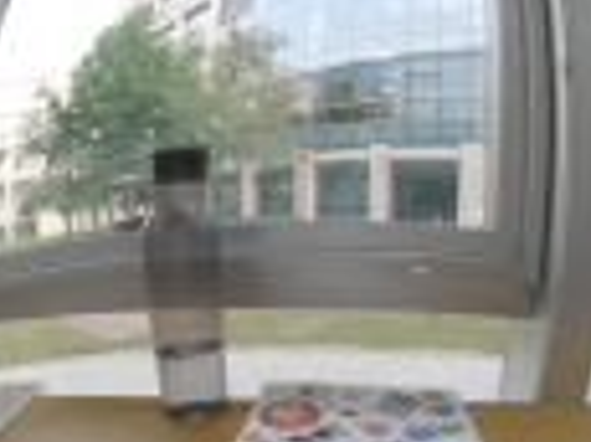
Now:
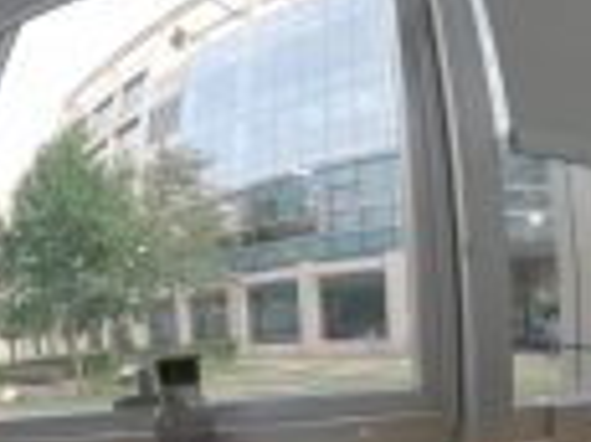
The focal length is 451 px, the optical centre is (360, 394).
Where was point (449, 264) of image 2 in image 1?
[542, 90]
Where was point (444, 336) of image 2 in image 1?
[530, 172]
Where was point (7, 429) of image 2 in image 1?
[3, 266]
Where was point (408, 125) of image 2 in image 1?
out of view
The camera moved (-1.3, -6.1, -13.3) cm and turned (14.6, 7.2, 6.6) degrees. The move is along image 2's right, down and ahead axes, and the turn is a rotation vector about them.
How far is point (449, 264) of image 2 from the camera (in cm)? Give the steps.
In image 1: (542, 90)
Lens distortion: too large to triangulate
Depth by eye ~ 61.0 cm
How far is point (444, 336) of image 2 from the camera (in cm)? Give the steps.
In image 1: (530, 172)
Lens distortion: too large to triangulate
Depth by eye ~ 63.2 cm
